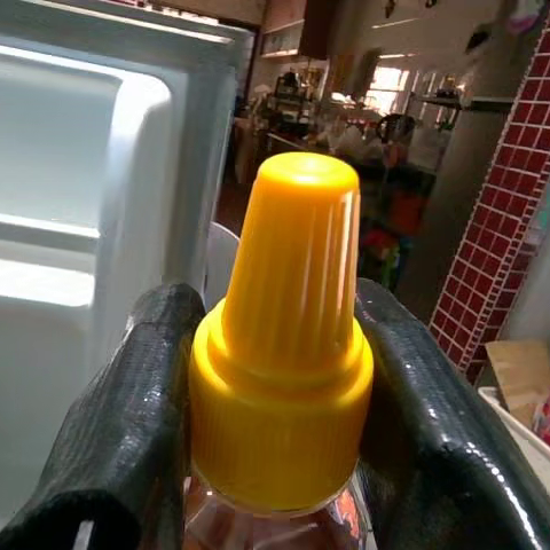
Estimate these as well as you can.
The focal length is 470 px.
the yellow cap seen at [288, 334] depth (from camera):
6.3 cm
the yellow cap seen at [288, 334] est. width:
2.6 cm
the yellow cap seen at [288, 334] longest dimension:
5.4 cm
